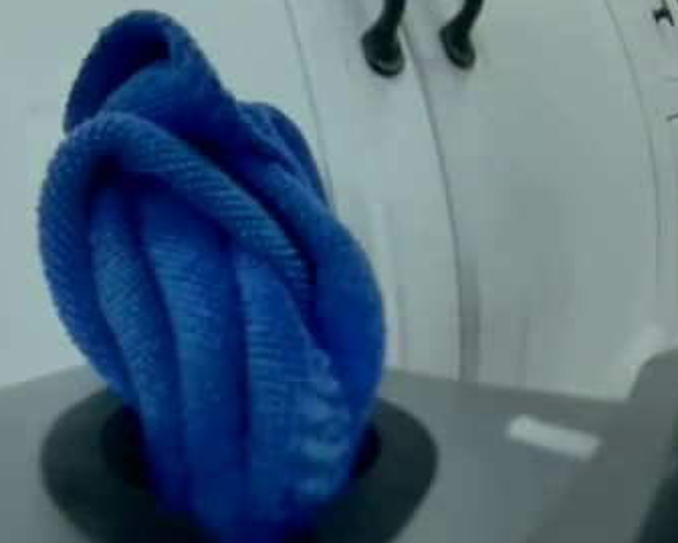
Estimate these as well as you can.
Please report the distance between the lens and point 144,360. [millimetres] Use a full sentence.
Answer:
The z-distance from the camera to point 144,360 is 55 mm.
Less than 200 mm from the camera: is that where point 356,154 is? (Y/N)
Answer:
Y
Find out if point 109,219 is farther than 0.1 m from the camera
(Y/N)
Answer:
N
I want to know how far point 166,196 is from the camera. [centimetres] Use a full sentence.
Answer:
Point 166,196 has a depth from the camera of 5.2 cm.
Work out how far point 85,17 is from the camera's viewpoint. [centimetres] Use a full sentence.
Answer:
The distance between the lens and point 85,17 is 6.1 cm.
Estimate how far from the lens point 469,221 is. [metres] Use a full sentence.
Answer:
The estimated depth of point 469,221 from the camera is 0.129 m.
